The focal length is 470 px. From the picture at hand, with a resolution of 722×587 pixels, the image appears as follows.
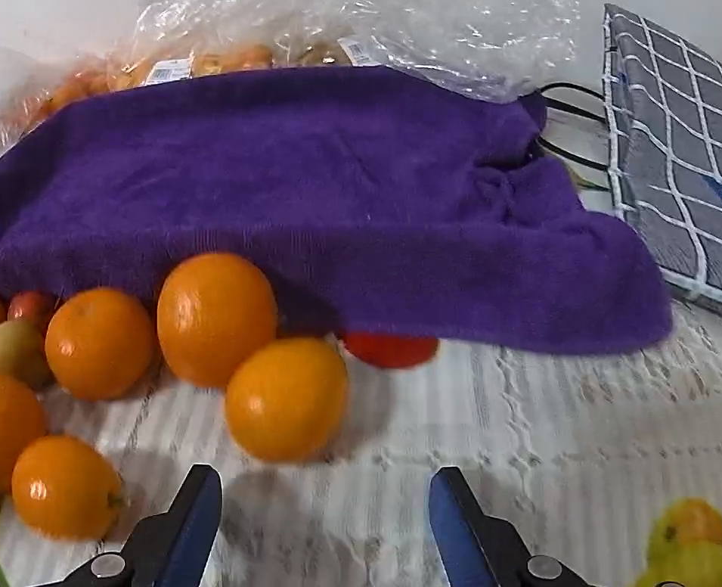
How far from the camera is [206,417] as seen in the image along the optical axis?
0.455 ft

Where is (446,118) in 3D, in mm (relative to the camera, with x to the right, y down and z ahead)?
(56, -114, 284)

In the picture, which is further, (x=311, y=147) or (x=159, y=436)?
(x=311, y=147)

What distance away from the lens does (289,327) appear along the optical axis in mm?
165

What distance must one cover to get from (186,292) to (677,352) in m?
0.181

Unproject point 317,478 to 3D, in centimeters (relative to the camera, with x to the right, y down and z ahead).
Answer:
(-1.2, 5.2, 12.3)

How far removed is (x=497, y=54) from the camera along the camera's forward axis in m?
0.281

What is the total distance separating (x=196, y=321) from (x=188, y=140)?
0.211 metres

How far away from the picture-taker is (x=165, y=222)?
21.3cm

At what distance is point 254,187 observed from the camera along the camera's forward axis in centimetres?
23.2

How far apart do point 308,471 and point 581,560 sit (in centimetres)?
8.3

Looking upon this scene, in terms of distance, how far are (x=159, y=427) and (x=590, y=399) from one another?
5.65 inches

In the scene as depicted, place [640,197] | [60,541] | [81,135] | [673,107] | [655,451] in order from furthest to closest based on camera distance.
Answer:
1. [81,135]
2. [673,107]
3. [640,197]
4. [655,451]
5. [60,541]

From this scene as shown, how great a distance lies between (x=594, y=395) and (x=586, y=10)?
0.449 metres

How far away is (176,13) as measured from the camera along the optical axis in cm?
37.6

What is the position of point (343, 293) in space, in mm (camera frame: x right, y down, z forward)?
(-6, 0, 157)

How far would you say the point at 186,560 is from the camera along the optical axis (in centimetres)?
7.5

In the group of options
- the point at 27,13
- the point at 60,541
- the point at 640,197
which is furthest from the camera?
the point at 27,13

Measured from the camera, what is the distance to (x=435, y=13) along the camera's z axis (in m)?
0.304

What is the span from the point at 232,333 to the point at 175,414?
3.8 centimetres

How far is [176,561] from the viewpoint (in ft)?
0.232

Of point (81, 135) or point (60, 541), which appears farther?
point (81, 135)
